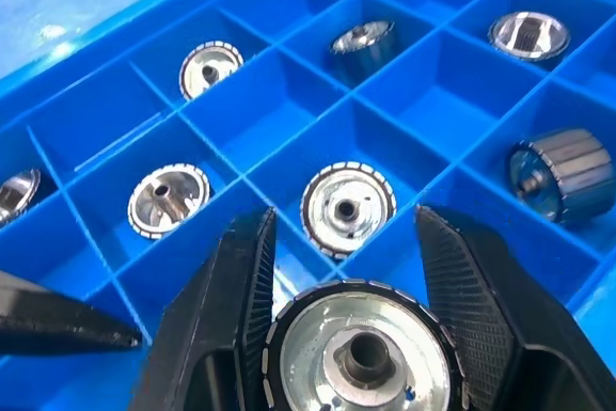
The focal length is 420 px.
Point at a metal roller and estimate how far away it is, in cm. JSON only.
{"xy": [561, 172], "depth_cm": 14.9}
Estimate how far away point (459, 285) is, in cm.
7.7
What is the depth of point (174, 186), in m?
0.186
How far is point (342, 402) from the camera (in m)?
0.068
